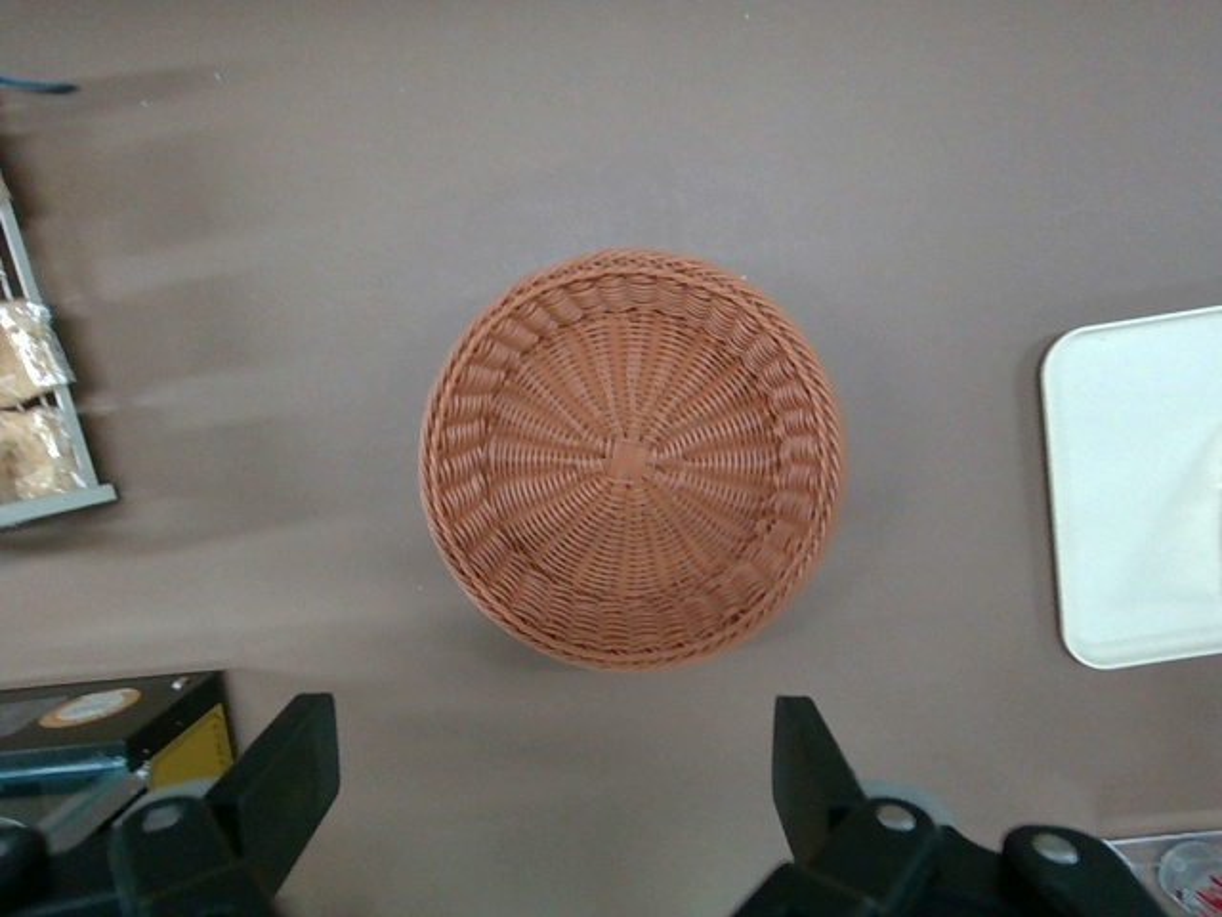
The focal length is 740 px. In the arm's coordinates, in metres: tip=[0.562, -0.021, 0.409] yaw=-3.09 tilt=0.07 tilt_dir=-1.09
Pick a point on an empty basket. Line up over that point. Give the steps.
Empty basket: at (631, 461)
Going straight down, the gripper lands at: (613, 485)
Offset right in the image ≈ 0.013 m
Offset up in the image ≈ 0.018 m
Image right, in the arm's axes = (cos(yaw), sin(yaw)) = (cos(-3.09), sin(-3.09)) = (-0.999, -0.052)
Image up, in the arm's axes = (-sin(yaw), cos(yaw)) = (0.052, -0.999)
Move = offset right × image right + offset up × image up = 0.013 × (-0.999, -0.052) + 0.018 × (0.052, -0.999) = (-0.012, -0.019) m
Goal = tip + move = (0.562, -0.021) + (-0.012, -0.019) = (0.550, -0.040) m
Length of the move = √((-0.012)² + (-0.019)²) = 0.022 m
Already lined up (within 0.02 m)? 0.022 ≥ 0.02, so no
